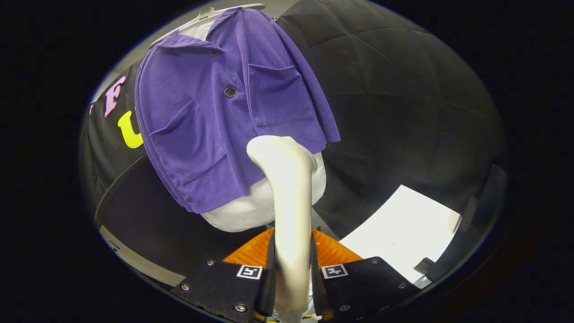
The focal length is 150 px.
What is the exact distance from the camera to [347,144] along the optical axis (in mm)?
739

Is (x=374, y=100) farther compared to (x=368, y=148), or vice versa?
(x=368, y=148)

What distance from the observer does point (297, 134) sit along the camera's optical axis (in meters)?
0.301

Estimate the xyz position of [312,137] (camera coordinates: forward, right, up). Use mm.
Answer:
(319, 50, 77)

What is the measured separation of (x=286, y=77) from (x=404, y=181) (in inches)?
26.93

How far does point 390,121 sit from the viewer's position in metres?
0.471

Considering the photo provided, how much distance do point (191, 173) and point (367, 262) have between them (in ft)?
0.965

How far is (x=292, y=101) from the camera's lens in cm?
27.9

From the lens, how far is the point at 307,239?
0.108m

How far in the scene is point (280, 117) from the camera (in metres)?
0.276

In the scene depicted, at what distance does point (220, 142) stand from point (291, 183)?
0.179 meters

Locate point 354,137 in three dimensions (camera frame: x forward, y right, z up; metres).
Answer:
(0.670, 0.324, 0.174)

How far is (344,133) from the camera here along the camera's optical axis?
712mm

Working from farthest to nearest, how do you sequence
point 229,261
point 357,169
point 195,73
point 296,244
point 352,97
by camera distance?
1. point 357,169
2. point 352,97
3. point 195,73
4. point 296,244
5. point 229,261

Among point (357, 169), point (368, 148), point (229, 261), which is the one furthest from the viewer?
point (357, 169)

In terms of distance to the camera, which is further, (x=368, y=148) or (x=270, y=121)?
(x=368, y=148)

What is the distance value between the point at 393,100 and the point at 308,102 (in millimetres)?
394

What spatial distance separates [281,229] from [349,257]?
6.1 cm

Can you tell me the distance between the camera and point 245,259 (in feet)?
0.269

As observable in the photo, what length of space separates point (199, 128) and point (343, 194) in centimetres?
95.0

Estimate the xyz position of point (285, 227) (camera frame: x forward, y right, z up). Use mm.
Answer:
(111, -4, -56)

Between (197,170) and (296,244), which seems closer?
(296,244)

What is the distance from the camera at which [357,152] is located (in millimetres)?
707
